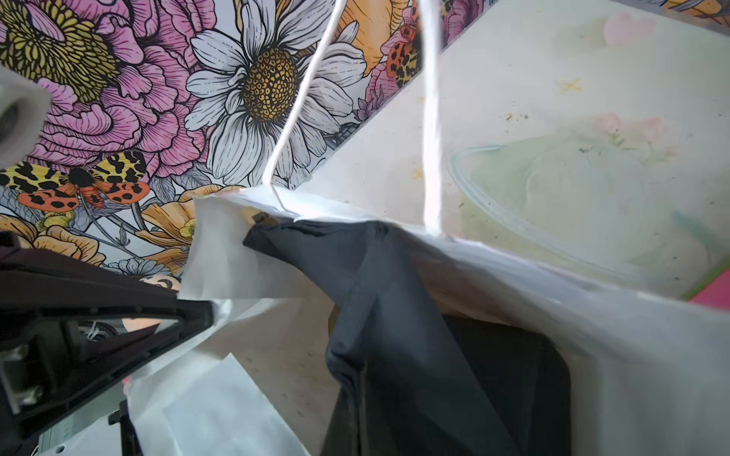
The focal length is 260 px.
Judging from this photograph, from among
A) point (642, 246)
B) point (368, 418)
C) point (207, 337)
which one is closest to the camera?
point (368, 418)

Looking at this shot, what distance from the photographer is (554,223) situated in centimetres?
29.0

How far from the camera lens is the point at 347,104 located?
0.461 m

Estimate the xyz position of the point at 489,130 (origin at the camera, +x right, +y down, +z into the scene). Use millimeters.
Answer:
(183, -140, 355)

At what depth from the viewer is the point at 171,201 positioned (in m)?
0.423

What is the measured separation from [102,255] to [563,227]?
675 millimetres

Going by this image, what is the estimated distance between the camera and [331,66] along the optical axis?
40.3cm

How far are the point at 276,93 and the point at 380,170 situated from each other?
0.633ft

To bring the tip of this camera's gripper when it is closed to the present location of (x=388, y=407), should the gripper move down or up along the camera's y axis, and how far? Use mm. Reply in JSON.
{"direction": "down", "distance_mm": 21}

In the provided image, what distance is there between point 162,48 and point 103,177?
188mm

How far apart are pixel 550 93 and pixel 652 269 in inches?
8.99

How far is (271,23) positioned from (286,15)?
0.072ft

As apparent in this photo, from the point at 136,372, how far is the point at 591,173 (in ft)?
1.443

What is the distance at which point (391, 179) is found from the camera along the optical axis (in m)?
0.391

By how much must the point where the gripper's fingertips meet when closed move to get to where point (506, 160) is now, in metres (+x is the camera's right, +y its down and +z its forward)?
(0.194, -0.146, 0.239)

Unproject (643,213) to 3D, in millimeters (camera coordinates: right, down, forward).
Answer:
(294, -25, 262)

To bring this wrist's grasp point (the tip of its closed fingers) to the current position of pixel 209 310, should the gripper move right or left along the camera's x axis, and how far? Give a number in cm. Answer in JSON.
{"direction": "left", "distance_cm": 9.4}

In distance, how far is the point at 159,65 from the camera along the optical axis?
0.305 m

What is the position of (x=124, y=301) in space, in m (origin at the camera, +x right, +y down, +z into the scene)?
(-0.117, 0.029, 0.128)

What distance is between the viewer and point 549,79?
1.131 feet

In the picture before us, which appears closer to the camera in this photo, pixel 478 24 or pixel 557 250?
pixel 557 250

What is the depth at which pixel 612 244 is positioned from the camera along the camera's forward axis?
0.265 m

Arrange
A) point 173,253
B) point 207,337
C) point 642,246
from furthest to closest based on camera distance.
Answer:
point 173,253
point 642,246
point 207,337

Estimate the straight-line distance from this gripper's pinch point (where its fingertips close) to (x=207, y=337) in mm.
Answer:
120

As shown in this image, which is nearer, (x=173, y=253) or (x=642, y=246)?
(x=642, y=246)

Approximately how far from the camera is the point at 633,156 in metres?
0.281

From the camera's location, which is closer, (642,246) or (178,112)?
(642,246)
